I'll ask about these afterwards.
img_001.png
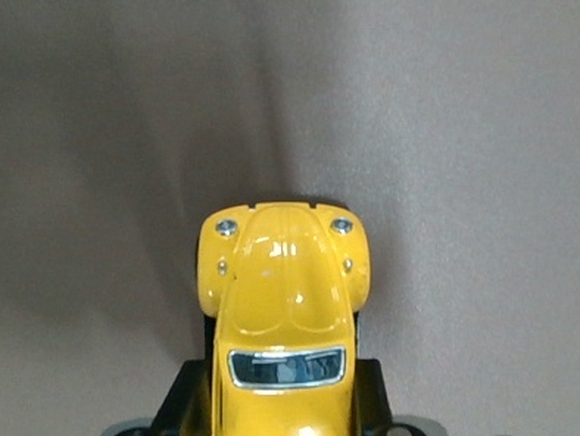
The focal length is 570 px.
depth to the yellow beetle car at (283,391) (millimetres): 140
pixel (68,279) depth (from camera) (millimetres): 167
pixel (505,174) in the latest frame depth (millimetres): 166
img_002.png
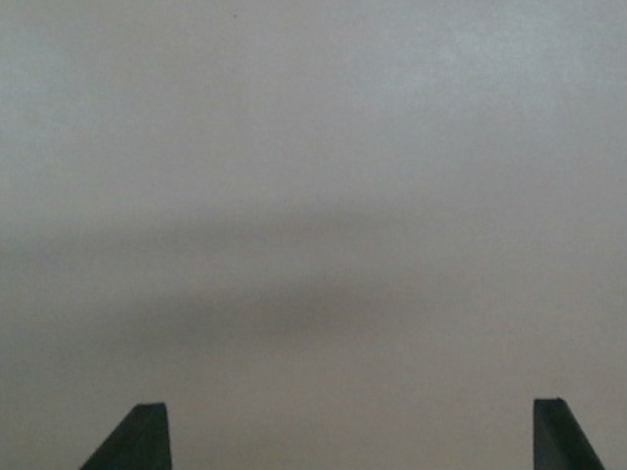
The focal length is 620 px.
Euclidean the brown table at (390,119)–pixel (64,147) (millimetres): 327
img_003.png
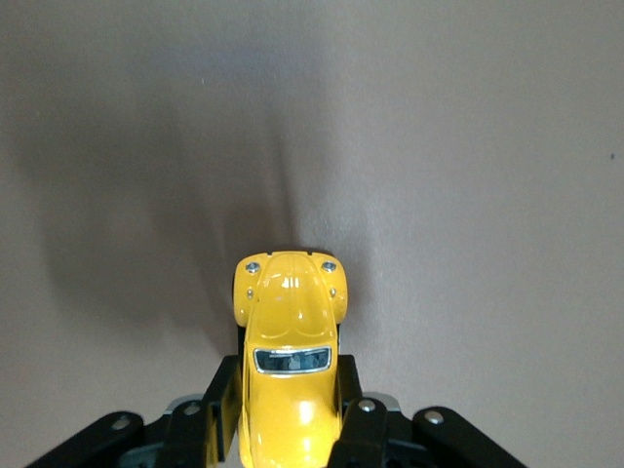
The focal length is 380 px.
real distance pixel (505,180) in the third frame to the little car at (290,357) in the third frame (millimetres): 121
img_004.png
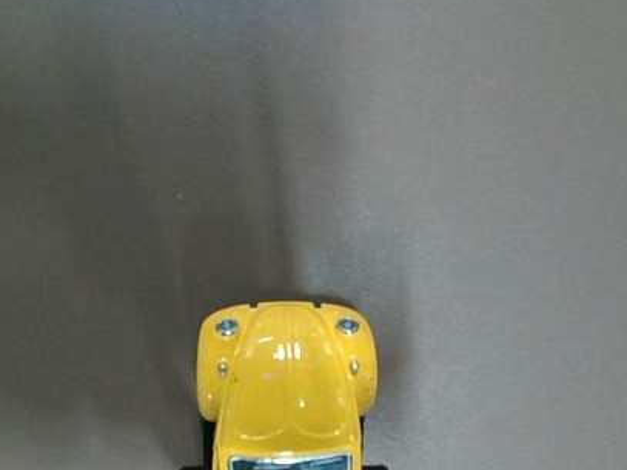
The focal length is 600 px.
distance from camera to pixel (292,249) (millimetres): 164
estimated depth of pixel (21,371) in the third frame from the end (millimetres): 697
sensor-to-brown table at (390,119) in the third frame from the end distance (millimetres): 601
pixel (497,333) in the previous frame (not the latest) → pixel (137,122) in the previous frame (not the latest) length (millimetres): 184
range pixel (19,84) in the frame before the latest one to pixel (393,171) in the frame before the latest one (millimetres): 152
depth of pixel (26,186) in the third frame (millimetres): 149
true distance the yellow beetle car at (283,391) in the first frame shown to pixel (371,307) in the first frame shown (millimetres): 45
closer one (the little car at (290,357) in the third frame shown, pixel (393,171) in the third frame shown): little car at (290,357) in the third frame shown
